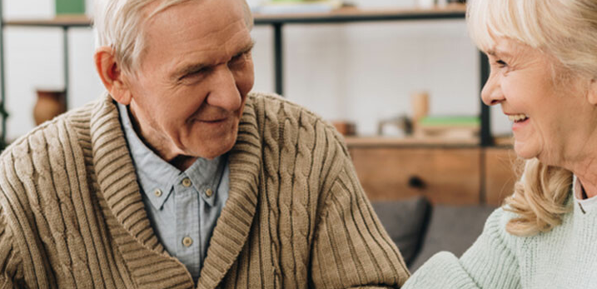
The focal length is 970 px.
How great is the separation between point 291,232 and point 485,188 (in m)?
2.06

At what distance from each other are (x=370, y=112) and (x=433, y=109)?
280 mm

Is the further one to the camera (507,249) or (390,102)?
(390,102)

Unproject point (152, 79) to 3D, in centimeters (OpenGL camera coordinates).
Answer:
(-22, 10, -147)

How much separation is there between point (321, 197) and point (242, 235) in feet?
0.53

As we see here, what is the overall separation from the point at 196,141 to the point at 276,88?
252 cm

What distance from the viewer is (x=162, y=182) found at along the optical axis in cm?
156

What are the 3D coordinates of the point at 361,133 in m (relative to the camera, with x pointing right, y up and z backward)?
(0.27, 0.05, -4.12)

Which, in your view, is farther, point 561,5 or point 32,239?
point 32,239

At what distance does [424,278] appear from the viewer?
4.78 feet

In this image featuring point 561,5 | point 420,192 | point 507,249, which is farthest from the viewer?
point 420,192

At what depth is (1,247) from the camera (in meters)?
1.49

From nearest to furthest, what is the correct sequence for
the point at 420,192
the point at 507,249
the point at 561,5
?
the point at 561,5 < the point at 507,249 < the point at 420,192

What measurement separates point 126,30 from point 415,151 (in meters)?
2.25

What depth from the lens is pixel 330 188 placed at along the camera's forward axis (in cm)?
162

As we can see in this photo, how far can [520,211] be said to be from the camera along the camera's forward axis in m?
1.40

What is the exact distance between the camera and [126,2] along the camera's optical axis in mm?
1436

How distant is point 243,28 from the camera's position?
4.82 feet

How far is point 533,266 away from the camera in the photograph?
1.38 metres

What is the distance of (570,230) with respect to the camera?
133cm

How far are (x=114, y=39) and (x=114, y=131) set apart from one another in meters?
0.16

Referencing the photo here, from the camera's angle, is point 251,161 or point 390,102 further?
point 390,102

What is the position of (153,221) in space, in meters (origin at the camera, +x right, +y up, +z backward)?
(-0.23, -0.12, -1.56)
